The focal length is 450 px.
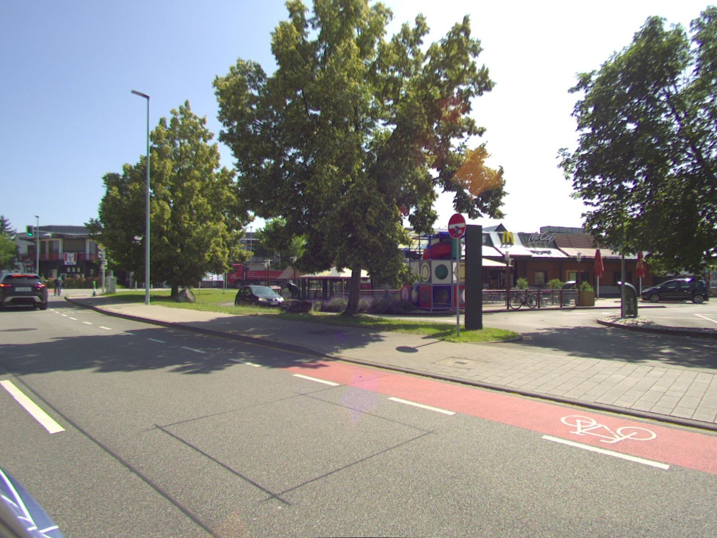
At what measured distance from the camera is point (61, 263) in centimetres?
6342

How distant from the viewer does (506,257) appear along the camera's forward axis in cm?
2307

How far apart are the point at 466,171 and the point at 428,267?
7.73 meters

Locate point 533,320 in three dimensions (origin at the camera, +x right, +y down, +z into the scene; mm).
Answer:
(7043, 2023, 17792)

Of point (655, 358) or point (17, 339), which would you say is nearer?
point (655, 358)

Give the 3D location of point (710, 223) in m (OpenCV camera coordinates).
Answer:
(12.40, -1.57, 15.47)

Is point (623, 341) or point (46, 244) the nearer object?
point (623, 341)

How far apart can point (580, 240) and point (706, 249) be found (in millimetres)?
26183

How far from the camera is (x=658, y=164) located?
14.1 meters

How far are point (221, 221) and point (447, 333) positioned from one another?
71.2ft

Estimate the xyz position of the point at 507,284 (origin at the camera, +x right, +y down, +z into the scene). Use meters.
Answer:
(7.72, 0.75, 23.05)

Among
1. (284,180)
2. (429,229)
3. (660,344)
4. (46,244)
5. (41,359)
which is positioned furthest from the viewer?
(46,244)

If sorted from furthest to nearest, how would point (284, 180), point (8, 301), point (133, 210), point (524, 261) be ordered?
point (524, 261)
point (133, 210)
point (8, 301)
point (284, 180)

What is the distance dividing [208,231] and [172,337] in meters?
16.2

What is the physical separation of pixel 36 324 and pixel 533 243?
3285 cm

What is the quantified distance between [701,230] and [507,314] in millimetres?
8198

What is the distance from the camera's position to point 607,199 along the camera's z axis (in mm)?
14246

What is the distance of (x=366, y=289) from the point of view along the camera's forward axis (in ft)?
123

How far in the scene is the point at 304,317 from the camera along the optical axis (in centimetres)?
1476

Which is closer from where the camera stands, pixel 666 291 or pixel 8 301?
pixel 8 301

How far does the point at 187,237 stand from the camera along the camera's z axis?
26.7 m

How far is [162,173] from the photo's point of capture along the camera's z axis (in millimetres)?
26418

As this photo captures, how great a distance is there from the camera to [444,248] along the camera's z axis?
73.8ft
